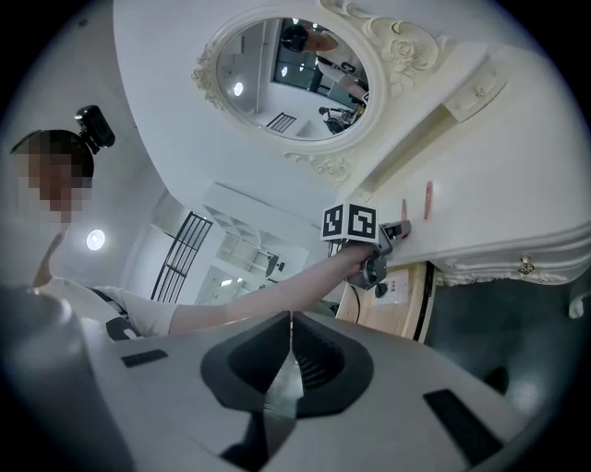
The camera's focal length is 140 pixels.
closer to viewer pixel x=200, y=299 vs pixel x=325, y=150: Pixel x=325, y=150
closer to viewer pixel x=302, y=225 vs pixel x=269, y=269: Pixel x=302, y=225
closer to viewer pixel x=208, y=150 vs pixel x=235, y=271: Pixel x=208, y=150
